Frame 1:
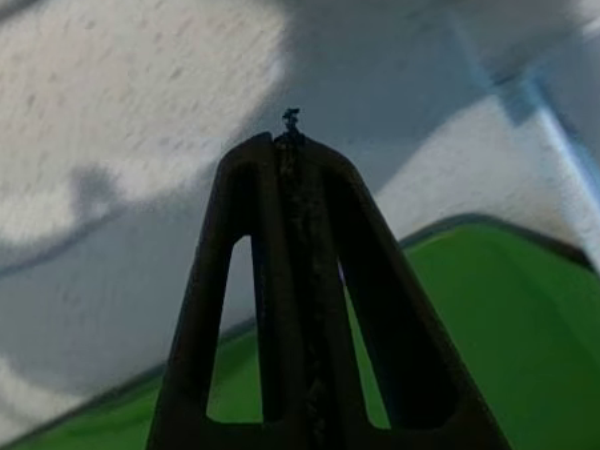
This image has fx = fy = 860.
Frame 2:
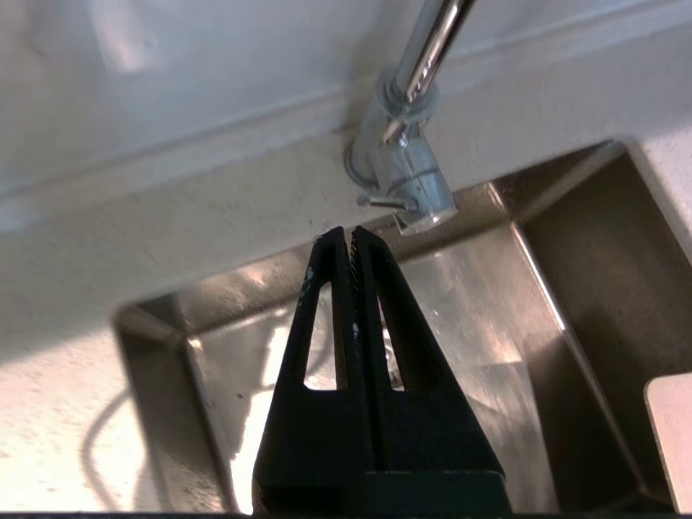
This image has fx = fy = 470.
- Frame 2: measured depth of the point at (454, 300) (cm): 60.6
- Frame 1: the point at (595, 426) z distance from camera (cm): 59.1
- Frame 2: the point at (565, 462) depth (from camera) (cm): 57.2
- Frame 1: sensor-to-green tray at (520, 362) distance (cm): 54.1
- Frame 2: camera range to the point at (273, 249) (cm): 39.3
